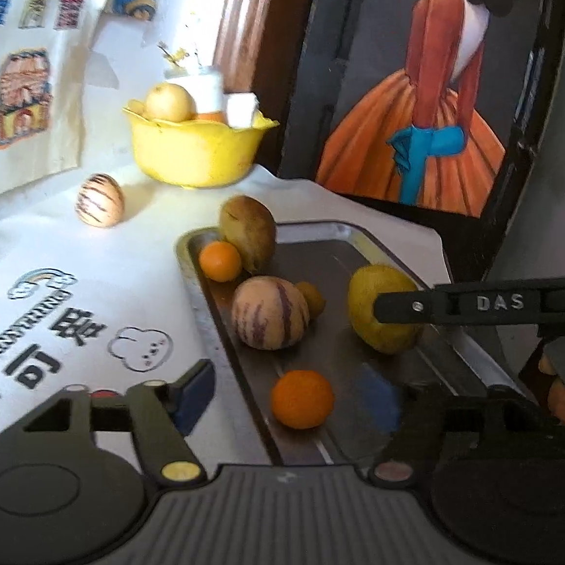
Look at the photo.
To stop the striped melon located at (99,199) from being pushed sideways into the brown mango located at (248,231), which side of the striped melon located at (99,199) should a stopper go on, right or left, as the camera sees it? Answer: right
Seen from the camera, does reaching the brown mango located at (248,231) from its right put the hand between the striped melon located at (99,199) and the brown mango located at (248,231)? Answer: no
